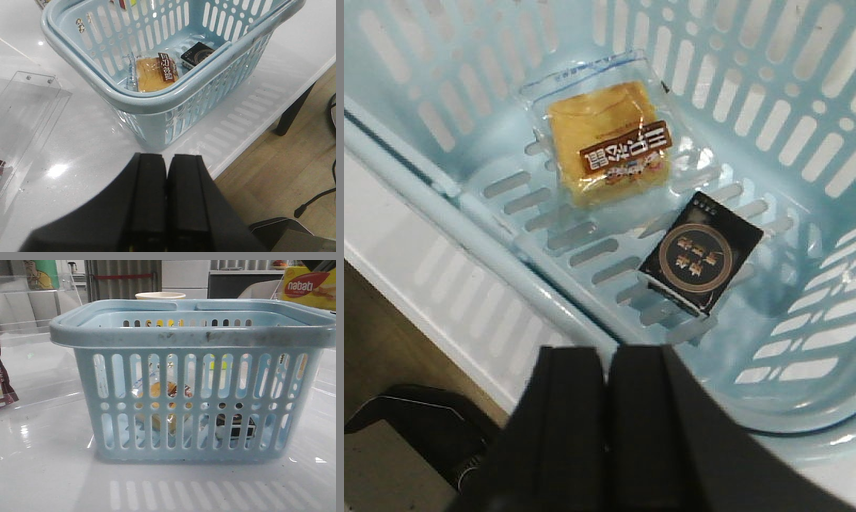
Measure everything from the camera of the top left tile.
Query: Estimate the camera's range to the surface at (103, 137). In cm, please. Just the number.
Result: 43.7
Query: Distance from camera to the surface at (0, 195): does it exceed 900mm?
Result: no
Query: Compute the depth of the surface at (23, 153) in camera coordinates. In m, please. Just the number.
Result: 0.427
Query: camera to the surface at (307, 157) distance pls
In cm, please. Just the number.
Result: 122.2
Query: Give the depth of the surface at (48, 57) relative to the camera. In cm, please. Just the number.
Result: 54.6
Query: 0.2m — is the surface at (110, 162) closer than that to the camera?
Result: no
